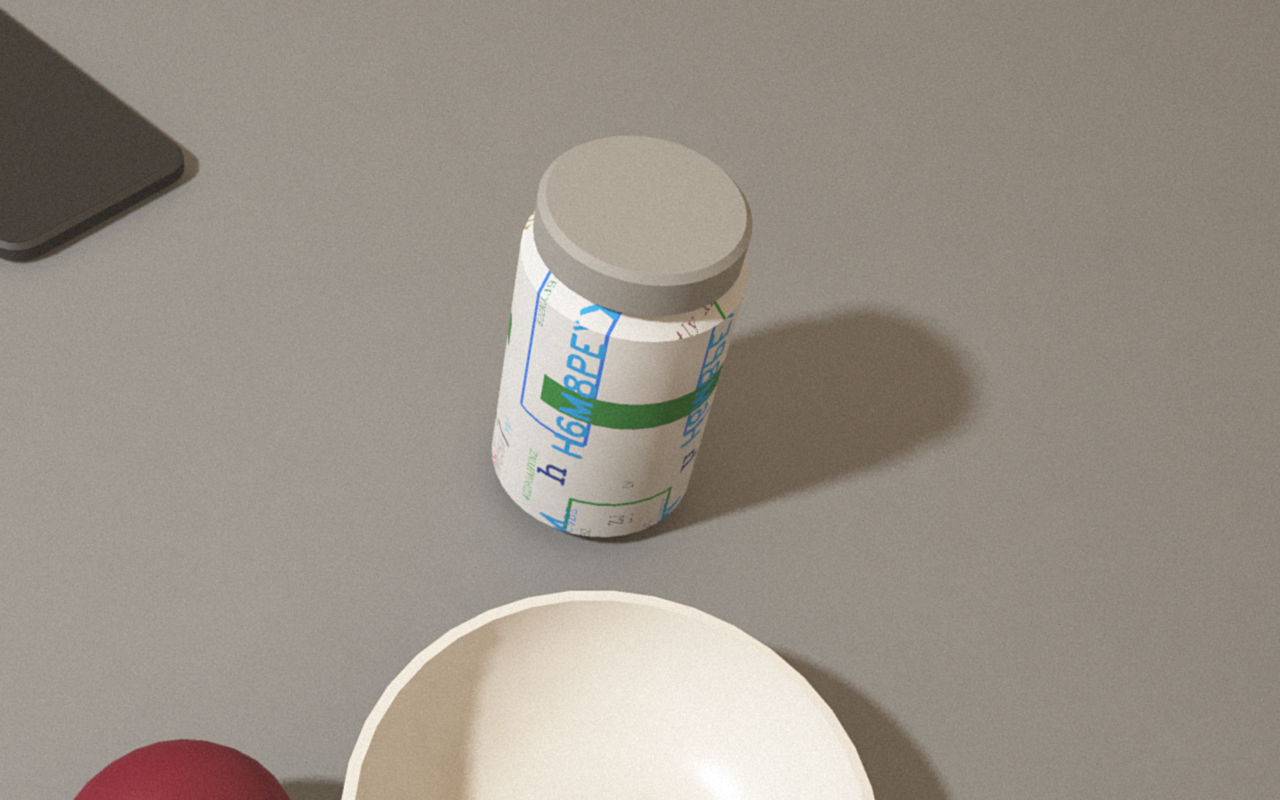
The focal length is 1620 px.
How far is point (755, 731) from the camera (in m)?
0.429
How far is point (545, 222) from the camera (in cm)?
41.5
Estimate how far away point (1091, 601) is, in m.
0.503
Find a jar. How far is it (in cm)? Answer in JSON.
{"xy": [618, 332], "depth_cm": 41.7}
